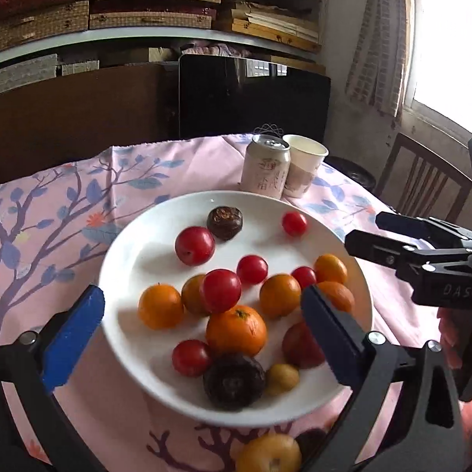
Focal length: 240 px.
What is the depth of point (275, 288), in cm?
18.7
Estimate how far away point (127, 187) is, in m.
0.343
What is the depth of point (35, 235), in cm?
25.9
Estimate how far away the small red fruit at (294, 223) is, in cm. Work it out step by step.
Physical size ≈ 3.0 cm
Edge pixels: (294, 211), (294, 237)
Size in pixels = 237 - 211 = 26 px
Depth = focal length × physical size / size in pixels = 240 × 3.0 / 26 = 27.7 cm
